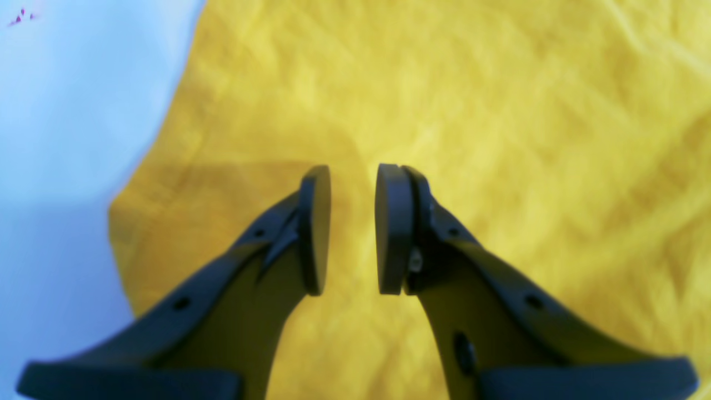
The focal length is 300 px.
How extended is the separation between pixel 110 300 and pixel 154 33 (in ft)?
0.419

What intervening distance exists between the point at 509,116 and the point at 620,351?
0.400 feet

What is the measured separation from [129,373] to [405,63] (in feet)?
0.493

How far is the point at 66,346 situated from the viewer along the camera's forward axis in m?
0.140

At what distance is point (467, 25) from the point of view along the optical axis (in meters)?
0.146

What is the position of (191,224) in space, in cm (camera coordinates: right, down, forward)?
(-8.4, 1.1, 15.0)

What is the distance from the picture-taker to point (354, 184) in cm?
14.7

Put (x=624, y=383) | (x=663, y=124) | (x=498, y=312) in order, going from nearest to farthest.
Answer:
1. (x=624, y=383)
2. (x=498, y=312)
3. (x=663, y=124)

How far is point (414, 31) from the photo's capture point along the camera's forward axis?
0.479 feet

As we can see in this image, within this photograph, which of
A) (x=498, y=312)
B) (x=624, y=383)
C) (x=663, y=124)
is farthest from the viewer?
(x=663, y=124)

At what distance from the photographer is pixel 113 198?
141mm

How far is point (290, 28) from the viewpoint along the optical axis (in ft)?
0.491

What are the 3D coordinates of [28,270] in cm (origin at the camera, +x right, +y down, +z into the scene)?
(-15.4, 3.1, 13.6)

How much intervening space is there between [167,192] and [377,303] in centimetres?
11.7

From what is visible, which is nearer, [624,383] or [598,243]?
[624,383]

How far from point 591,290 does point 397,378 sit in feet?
0.337

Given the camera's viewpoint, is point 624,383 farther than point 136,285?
No

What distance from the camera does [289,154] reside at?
14.9 centimetres

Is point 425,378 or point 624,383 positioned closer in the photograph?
point 624,383

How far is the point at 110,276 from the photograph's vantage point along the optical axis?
0.141 meters

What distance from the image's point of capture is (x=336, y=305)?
14.8cm

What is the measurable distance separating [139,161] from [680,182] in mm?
257

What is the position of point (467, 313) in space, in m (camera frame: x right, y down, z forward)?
(0.026, 0.027, 0.074)
